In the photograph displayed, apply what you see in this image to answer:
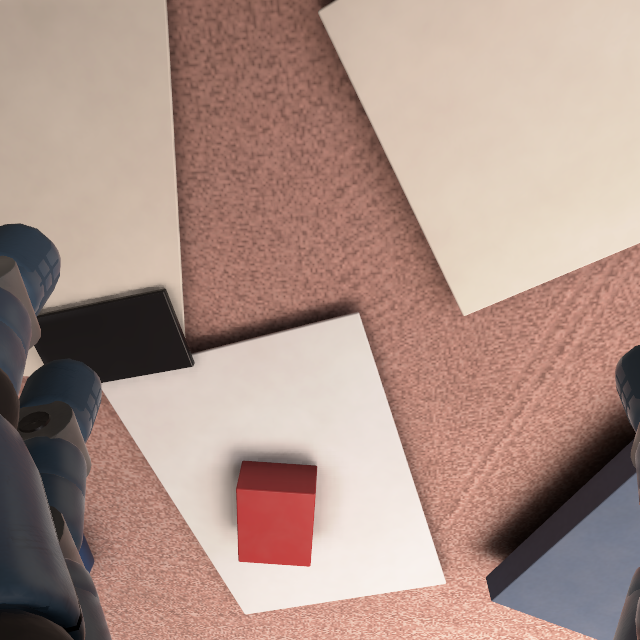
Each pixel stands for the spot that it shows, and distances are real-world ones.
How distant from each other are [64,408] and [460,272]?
0.447m

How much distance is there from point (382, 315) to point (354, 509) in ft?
0.896

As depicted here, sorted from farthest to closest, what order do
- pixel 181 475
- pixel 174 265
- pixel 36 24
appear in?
pixel 181 475
pixel 174 265
pixel 36 24

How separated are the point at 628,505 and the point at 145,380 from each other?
0.546 m

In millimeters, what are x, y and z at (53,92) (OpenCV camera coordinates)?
(-222, -190, 469)

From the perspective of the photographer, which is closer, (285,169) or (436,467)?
(285,169)

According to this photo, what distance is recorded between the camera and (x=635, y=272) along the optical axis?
1.785 feet

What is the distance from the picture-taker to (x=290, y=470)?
0.657 metres

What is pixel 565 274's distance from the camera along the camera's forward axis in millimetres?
548

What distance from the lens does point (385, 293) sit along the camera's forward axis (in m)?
0.567

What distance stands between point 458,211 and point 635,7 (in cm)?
19.2

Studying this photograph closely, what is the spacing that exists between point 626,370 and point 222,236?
0.450 m

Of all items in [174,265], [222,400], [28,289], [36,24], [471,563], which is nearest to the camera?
[28,289]

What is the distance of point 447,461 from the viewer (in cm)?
68.1

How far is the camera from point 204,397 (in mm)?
622

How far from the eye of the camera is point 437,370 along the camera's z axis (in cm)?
61.3

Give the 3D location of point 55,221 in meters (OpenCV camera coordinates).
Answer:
(-0.249, -0.093, 0.528)

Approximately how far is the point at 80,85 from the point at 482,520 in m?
0.668

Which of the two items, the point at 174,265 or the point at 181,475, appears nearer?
the point at 174,265

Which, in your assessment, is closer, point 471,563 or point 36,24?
point 36,24

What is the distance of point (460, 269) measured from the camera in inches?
20.70

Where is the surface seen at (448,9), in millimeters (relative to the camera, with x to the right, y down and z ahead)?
(96, -231, 418)

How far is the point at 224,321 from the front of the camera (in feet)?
1.940
